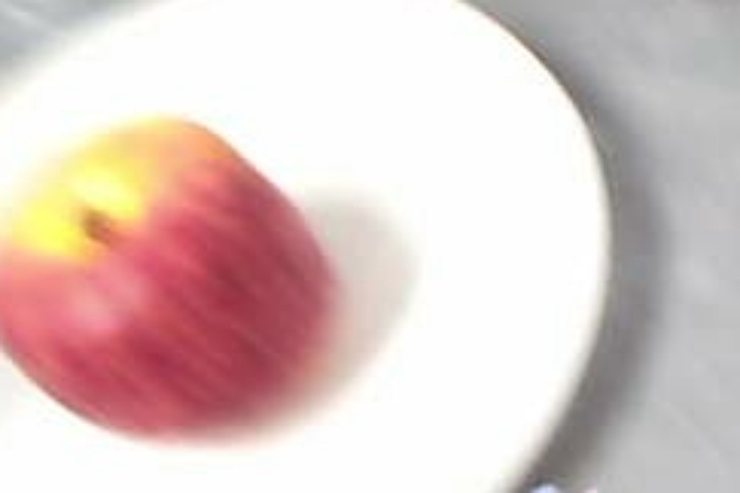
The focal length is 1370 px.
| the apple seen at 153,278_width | 2.8 inches |
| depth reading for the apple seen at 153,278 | 11.1 inches |
